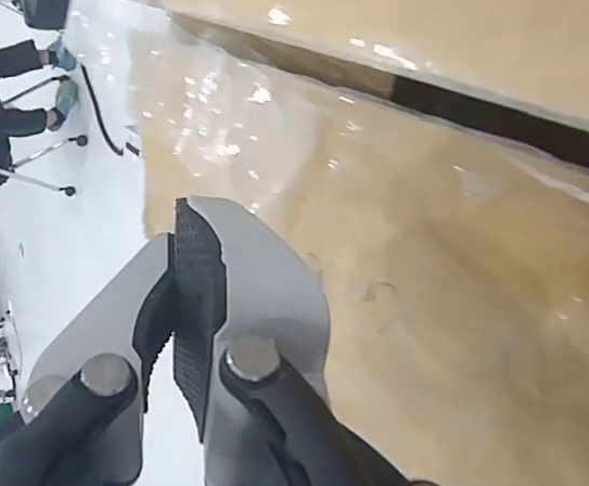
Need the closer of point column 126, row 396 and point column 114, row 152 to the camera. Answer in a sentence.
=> Comparing point column 126, row 396 and point column 114, row 152, the smaller distance from the camera belongs to point column 126, row 396.
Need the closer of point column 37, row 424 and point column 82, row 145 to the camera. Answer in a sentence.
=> Comparing point column 37, row 424 and point column 82, row 145, the smaller distance from the camera belongs to point column 37, row 424.
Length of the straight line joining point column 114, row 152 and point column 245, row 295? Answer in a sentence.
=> Taking depth into account, point column 114, row 152 and point column 245, row 295 are 228.7 cm apart.
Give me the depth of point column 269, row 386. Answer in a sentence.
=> In camera coordinates, point column 269, row 386 has a depth of 8.3 cm.
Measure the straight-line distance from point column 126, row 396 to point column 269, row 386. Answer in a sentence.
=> The direct distance between point column 126, row 396 and point column 269, row 386 works out to 2.3 cm.
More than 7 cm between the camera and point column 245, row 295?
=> Yes
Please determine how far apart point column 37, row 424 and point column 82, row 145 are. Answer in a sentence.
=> From point column 37, row 424 to point column 82, row 145 it is 266.1 cm.
